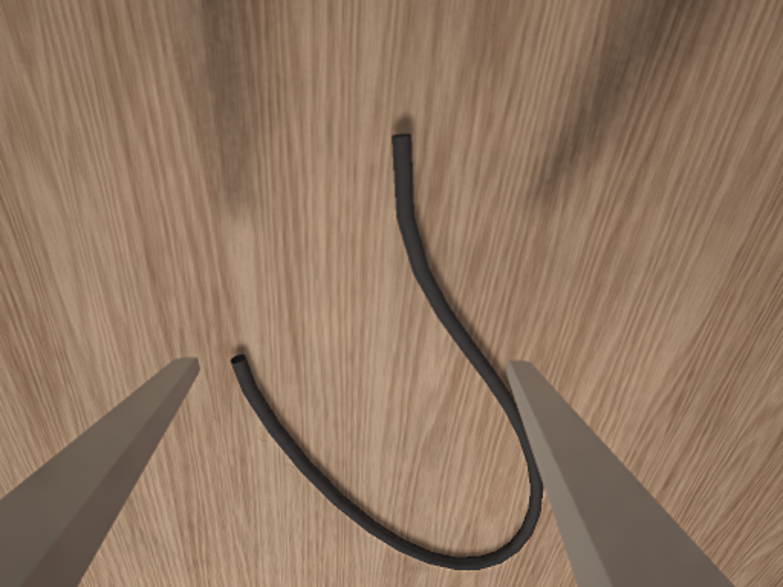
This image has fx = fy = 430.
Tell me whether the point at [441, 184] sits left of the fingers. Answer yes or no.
No

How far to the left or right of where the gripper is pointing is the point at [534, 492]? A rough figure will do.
Right by 76 millimetres

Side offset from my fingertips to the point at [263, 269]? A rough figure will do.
Left by 33 millimetres

